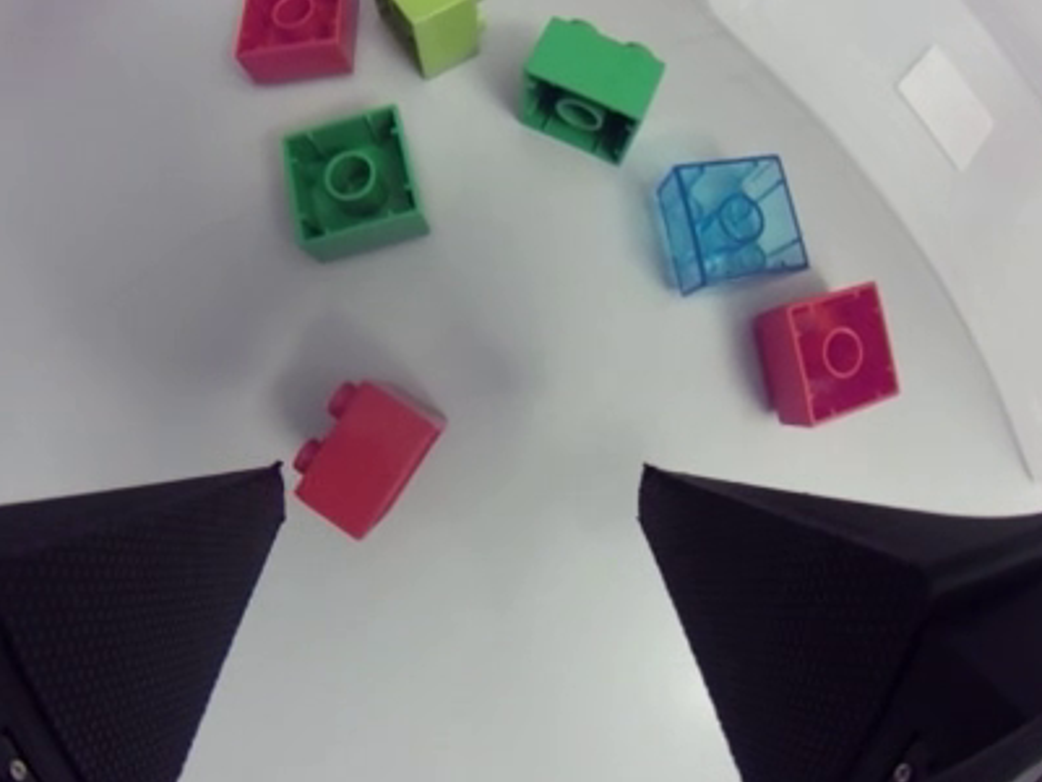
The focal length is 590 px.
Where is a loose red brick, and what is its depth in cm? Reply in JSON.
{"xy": [363, 454], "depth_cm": 12.6}
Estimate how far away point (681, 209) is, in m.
0.14
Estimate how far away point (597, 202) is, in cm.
16.0
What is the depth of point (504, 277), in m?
0.16
